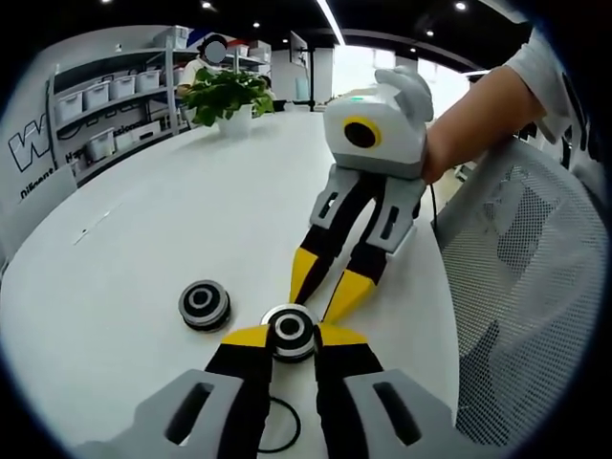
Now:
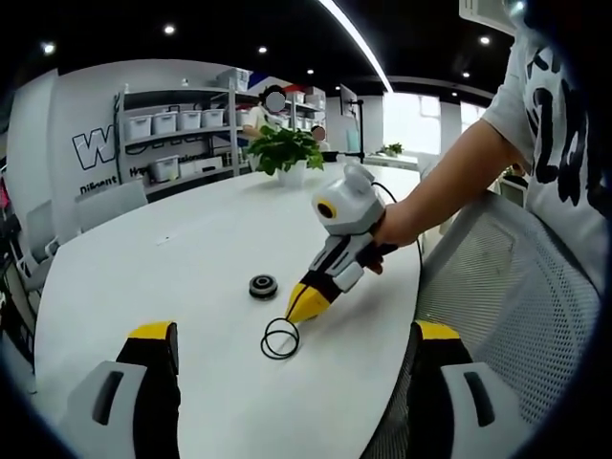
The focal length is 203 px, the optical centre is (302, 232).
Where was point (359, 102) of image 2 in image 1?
[309, 50]
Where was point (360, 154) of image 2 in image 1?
[311, 102]
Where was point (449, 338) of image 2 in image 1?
on the gripper
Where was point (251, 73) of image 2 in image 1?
[191, 30]
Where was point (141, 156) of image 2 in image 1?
[75, 138]
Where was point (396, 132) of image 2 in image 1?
[346, 83]
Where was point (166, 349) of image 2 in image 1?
on the gripper
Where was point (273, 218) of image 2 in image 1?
[212, 175]
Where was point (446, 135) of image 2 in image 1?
hidden
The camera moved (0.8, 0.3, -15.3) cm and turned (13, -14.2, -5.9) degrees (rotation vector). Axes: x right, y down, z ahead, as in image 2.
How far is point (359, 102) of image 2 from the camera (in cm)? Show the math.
In image 1: (309, 50)
Lens distortion: too large to triangulate
Estimated depth: about 184.0 cm
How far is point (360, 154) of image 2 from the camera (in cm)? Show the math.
In image 1: (311, 102)
Lens distortion: too large to triangulate
Estimated depth: about 206.2 cm
